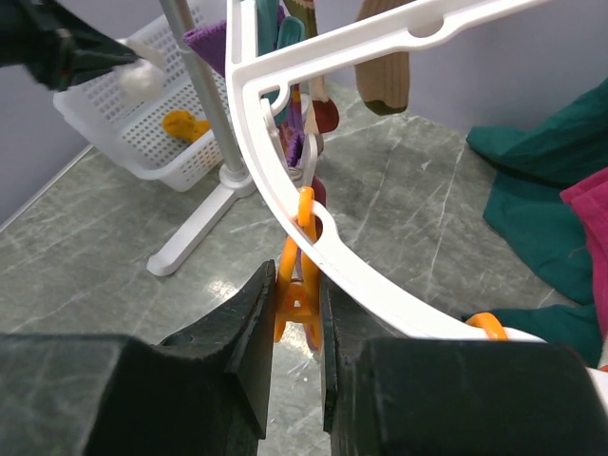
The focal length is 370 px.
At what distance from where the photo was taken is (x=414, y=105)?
2.031 feet

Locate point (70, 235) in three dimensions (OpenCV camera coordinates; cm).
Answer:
(-36.5, 1.4, 56.2)

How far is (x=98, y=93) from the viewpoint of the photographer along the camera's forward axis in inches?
23.36

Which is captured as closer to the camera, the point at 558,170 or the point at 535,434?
the point at 535,434

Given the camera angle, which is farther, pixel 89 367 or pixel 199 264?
pixel 199 264

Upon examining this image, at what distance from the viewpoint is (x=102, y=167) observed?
61.8 cm

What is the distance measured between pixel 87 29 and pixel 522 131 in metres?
0.553

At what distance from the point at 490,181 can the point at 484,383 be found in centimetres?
59.1

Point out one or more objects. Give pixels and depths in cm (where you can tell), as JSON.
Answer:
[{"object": "orange clip", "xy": [302, 285], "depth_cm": 12.6}, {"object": "purple sock", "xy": [295, 142]}]

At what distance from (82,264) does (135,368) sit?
598 millimetres

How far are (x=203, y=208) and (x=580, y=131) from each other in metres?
0.481

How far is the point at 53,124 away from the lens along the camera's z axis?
61.3 centimetres

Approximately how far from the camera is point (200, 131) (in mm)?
608

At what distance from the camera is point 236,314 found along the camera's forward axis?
0.298ft

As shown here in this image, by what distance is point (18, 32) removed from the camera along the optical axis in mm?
342

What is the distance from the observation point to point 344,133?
24.40 inches

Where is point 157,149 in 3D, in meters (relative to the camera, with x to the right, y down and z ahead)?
(-0.257, -0.127, 0.621)

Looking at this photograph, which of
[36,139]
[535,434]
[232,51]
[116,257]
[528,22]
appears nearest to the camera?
[535,434]
